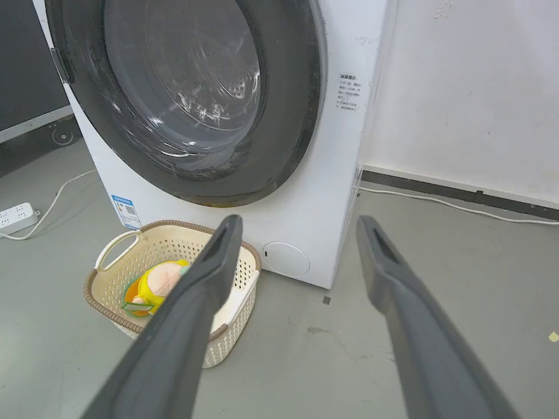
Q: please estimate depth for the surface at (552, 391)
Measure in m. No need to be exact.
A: 0.50
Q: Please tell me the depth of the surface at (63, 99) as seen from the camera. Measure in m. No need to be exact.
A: 1.22
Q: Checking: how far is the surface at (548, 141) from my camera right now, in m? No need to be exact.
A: 0.78
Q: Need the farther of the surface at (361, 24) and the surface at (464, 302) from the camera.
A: surface at (464, 302)
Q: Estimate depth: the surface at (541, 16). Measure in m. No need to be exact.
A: 0.65
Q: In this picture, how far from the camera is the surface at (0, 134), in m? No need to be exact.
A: 1.04
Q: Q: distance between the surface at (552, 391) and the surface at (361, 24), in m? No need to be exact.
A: 0.75
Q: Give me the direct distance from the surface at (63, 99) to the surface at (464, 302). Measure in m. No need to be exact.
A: 1.60
